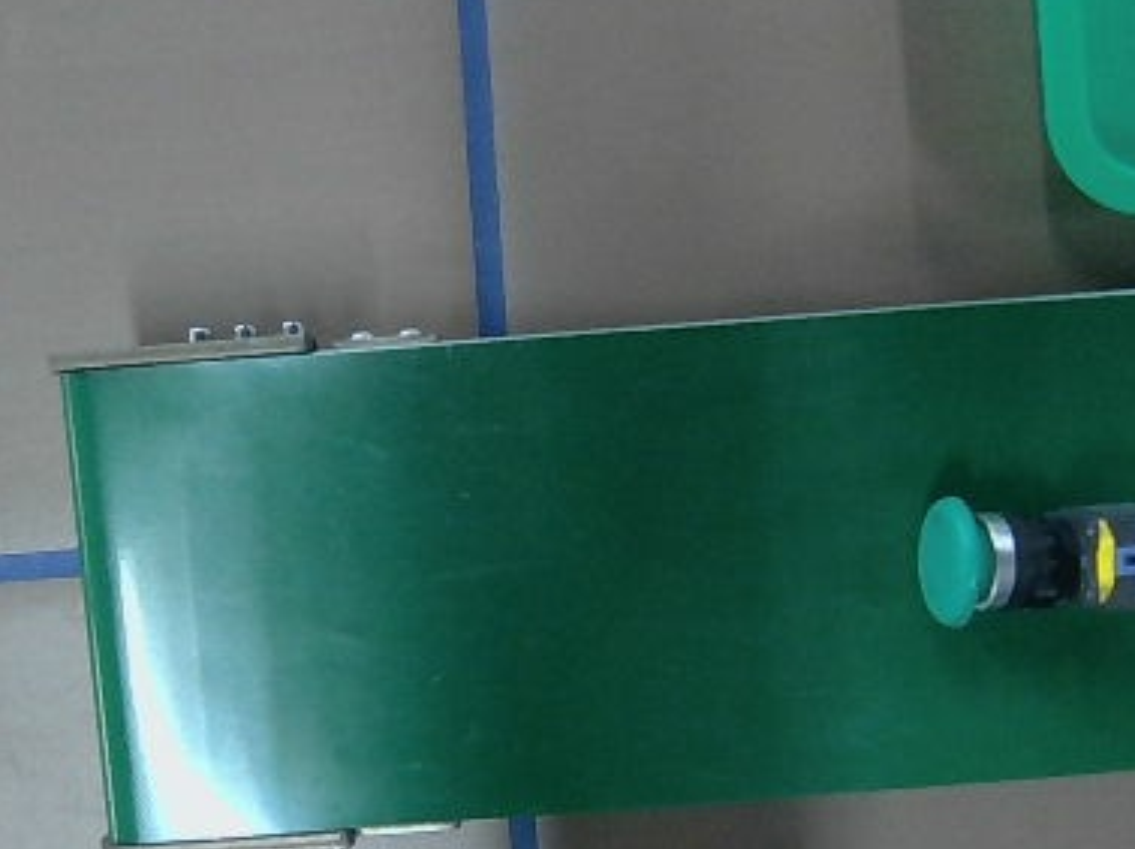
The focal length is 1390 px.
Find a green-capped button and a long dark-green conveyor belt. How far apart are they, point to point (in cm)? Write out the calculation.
Green-capped button: pixel (958, 555), depth ≈ 40.7 cm
Long dark-green conveyor belt: pixel (576, 570), depth ≈ 42.9 cm
Gap in the image plane ≈ 11.0 cm
Depth gap = 42.9 - 40.7 = 2.2 cm
Straight-line distance = √(gap in the image plane² + depth gap²) = √(11.0² + 2.2²) = 11.2 cm
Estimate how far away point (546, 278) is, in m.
0.49
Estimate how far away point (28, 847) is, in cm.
51.3
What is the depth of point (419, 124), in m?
0.49
